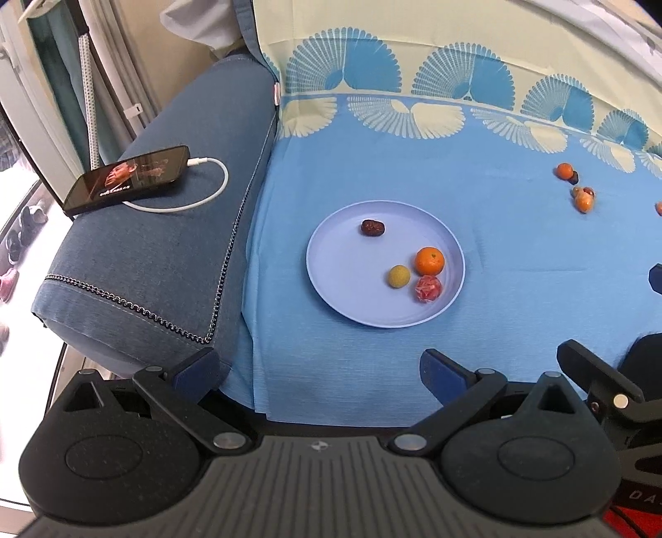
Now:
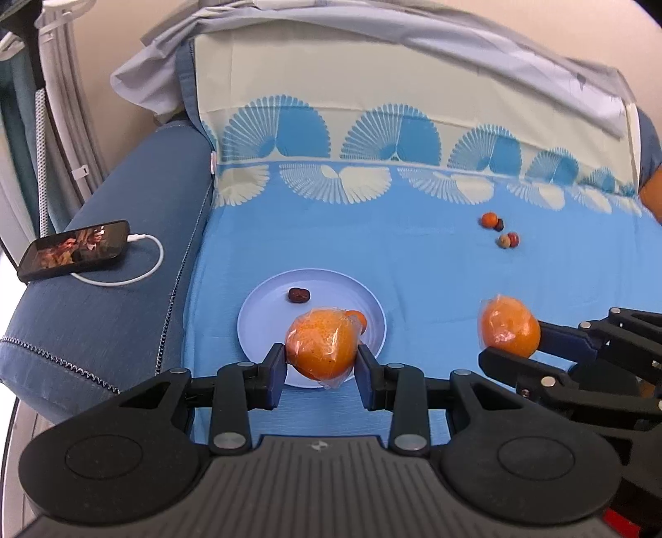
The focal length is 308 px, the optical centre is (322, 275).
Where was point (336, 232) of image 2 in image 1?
[410, 166]
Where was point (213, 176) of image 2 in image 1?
[277, 107]
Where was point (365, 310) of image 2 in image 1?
[443, 248]
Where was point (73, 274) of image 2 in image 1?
[125, 203]
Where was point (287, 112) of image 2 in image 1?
[355, 45]
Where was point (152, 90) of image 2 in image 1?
[207, 25]
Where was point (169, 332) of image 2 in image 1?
[231, 263]
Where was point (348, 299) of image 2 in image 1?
[425, 235]
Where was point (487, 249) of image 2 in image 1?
[562, 202]
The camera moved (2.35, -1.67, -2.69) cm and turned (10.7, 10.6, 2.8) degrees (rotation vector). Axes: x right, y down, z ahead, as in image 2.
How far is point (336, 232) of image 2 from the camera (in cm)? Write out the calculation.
Same point in image 1: (410, 166)
Lens distortion: too large to triangulate
Estimated depth ≈ 59.0 cm
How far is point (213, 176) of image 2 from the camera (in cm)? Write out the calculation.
Same point in image 1: (277, 107)
Lens distortion: too large to triangulate
Estimated depth ≈ 67.2 cm
